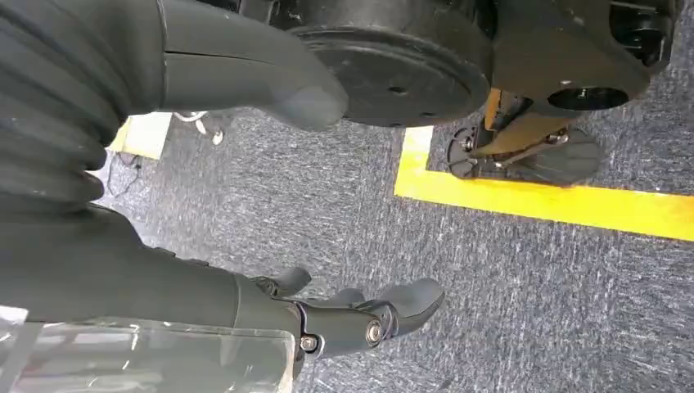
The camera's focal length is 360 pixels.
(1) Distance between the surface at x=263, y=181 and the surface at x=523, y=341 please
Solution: 75.3 centimeters
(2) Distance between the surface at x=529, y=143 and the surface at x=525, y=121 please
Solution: 9.9 centimeters
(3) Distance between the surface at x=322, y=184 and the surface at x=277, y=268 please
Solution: 25.7 centimeters
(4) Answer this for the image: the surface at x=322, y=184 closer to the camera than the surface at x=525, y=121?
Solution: No
